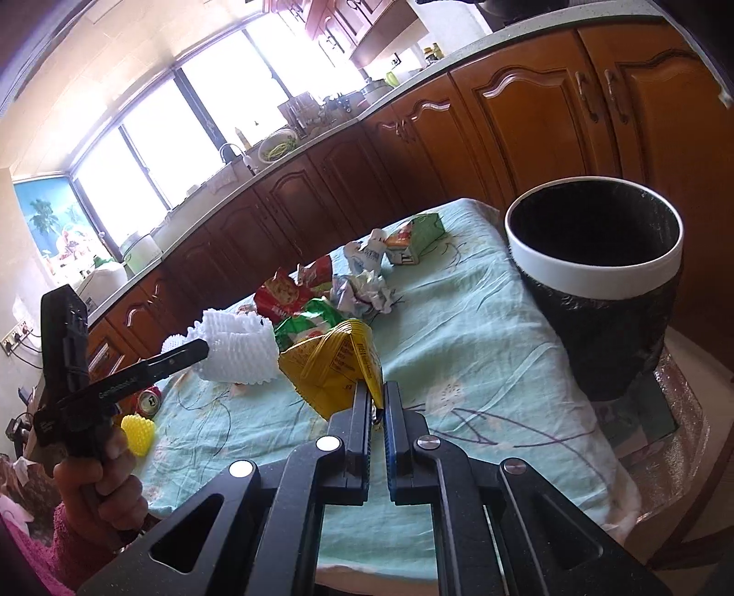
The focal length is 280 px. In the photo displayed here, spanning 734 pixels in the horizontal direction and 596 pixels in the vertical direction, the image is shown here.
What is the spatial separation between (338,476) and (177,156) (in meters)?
2.554

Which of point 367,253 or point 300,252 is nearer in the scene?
point 367,253

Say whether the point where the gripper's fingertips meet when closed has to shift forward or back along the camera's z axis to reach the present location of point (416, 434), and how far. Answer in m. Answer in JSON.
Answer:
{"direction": "back", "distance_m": 0.043}

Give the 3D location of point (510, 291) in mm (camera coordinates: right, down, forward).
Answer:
(122, -20, 227)

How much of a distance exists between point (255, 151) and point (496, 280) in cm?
200.6

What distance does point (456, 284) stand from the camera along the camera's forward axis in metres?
0.277

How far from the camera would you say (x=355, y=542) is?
0.131m

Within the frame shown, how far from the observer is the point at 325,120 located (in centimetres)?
158.0

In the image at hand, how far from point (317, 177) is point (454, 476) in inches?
64.30

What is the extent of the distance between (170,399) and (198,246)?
1238 mm

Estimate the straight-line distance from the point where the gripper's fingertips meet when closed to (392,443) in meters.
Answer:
0.049

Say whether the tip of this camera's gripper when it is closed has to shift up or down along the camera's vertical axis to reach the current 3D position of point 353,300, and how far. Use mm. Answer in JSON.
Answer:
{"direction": "up", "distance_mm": 52}

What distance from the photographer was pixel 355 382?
124mm

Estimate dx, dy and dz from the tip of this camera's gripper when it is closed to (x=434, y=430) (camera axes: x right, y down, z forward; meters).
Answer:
(0.040, 0.041, 0.045)

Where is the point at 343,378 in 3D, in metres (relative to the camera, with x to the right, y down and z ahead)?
(-0.013, 0.029, 0.126)

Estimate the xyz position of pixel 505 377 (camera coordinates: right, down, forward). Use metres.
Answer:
(0.091, 0.042, 0.174)

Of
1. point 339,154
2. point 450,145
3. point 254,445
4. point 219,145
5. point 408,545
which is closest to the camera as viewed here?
point 408,545

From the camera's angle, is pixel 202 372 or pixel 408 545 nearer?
pixel 408 545

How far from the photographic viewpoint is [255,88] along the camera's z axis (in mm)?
1557

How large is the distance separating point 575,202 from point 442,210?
0.218 meters

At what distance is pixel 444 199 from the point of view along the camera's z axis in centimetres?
120.1

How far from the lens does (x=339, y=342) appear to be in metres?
0.125

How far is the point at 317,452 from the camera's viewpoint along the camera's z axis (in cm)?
7.4

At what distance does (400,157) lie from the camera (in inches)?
49.69

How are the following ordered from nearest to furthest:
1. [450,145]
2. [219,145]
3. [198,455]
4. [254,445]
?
1. [254,445]
2. [198,455]
3. [450,145]
4. [219,145]

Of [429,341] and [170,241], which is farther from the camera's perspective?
[170,241]

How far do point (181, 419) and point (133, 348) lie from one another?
0.790m
